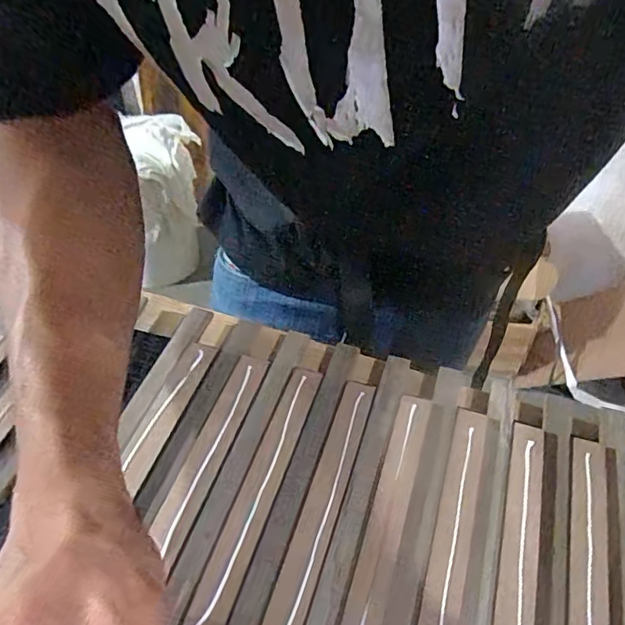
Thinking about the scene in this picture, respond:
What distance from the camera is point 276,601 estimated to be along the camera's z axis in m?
0.245

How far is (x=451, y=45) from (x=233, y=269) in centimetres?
37.2

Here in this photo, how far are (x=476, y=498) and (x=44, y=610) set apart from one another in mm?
211

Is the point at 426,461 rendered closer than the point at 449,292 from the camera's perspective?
Yes

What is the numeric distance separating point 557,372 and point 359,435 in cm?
124.0

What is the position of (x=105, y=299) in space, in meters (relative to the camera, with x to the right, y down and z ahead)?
(-0.109, -0.005, 0.297)

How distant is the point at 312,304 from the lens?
553 mm

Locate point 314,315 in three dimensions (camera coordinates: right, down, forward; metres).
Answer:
(0.004, 0.005, 0.553)

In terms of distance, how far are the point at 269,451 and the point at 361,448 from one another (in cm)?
5.5

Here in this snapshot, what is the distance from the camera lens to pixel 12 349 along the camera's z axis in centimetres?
25.2

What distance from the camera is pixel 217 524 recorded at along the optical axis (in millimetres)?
275

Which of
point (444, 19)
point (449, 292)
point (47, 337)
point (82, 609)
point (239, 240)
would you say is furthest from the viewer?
point (239, 240)

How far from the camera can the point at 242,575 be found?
0.254m

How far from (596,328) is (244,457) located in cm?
138.0

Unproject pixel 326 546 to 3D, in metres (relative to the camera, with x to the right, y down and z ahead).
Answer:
(0.007, 0.124, 0.263)

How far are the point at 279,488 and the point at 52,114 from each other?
0.234m

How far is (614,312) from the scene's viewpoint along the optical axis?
1.417 meters

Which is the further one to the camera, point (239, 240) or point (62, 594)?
point (239, 240)

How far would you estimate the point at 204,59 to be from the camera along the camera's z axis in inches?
9.86

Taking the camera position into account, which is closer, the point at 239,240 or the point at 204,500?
the point at 204,500

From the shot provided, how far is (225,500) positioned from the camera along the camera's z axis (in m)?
0.285

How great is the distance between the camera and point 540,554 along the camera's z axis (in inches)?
9.97

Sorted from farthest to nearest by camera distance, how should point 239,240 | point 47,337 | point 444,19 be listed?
point 239,240 > point 47,337 > point 444,19
